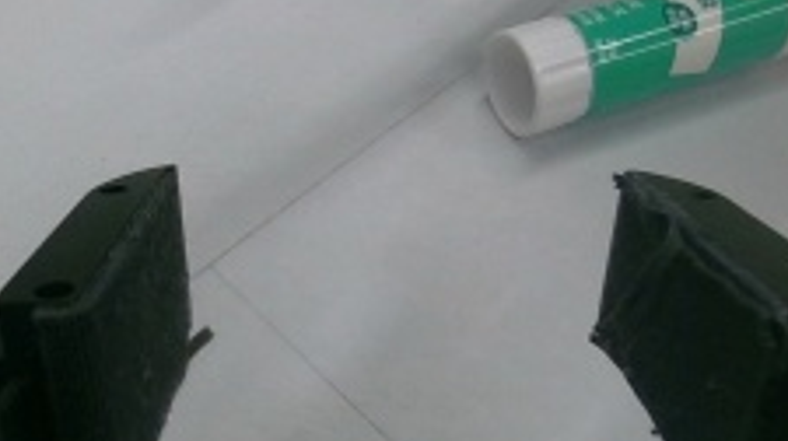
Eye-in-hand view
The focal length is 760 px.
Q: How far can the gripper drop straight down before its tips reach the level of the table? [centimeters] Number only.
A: 5.1
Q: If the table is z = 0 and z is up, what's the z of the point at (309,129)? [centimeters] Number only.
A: 0.0
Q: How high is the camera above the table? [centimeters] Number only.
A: 14.2
